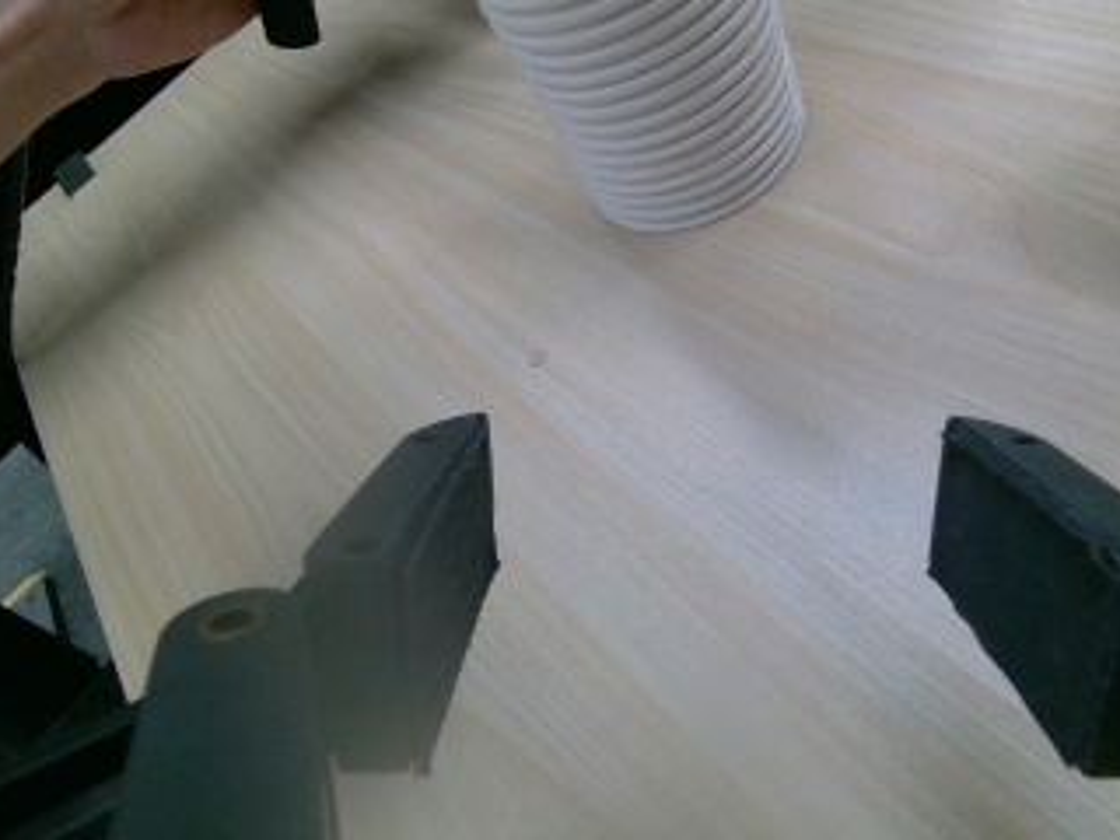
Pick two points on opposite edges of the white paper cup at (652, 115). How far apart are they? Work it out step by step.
Actual span ≈ 7.4 cm
Endpoints: (547, 115), (803, 115)
Span in pixels = 803 − 547 = 256 px
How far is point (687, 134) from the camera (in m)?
0.200
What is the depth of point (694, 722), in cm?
15.4
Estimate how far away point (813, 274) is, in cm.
20.0
